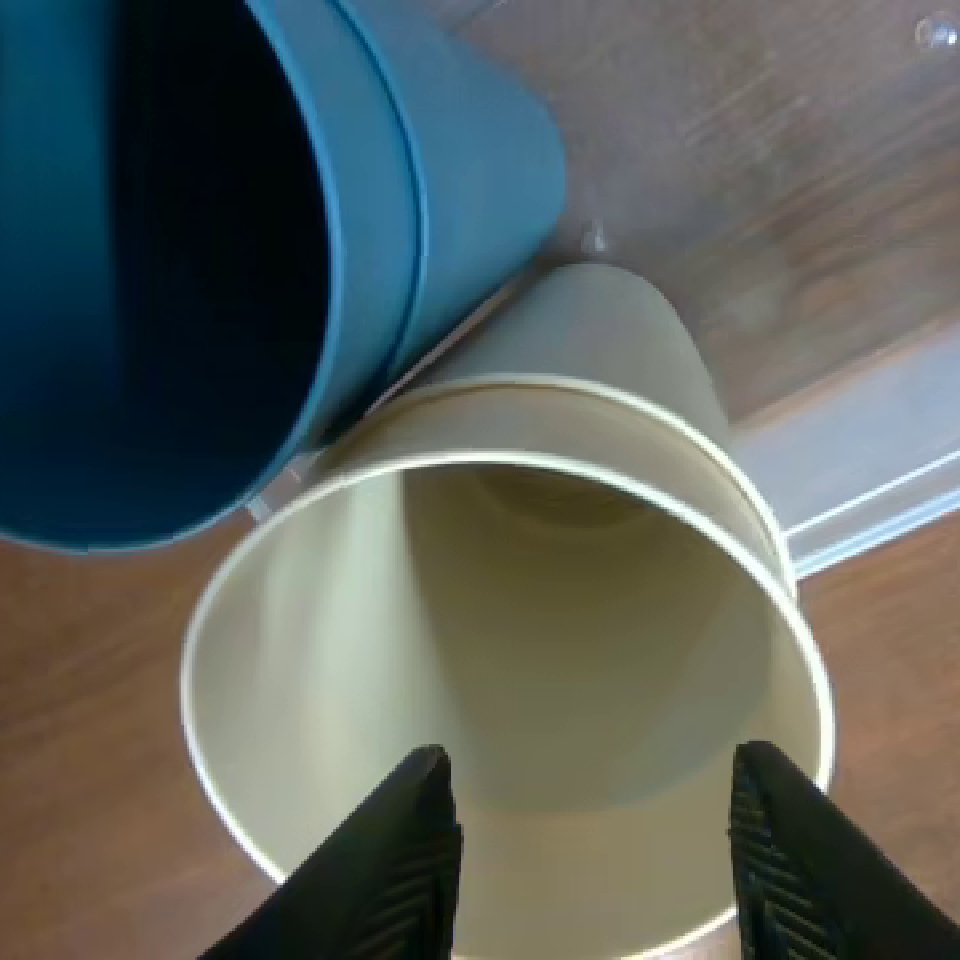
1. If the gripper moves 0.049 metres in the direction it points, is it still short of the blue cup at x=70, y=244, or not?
Yep.
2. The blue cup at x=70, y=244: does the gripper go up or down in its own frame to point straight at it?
Up.
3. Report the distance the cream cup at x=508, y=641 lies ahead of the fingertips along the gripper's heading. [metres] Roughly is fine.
About 0.09 metres.
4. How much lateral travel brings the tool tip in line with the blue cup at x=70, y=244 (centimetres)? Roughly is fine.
Left by 9 centimetres.
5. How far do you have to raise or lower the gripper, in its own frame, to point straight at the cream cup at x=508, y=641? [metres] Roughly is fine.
Down by 0.05 metres.
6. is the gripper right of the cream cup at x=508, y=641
Yep.
